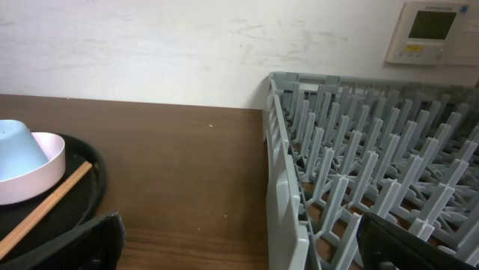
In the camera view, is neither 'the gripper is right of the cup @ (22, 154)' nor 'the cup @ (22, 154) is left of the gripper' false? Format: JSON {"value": "yes"}
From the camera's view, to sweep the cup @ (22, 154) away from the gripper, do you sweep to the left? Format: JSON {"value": "yes"}
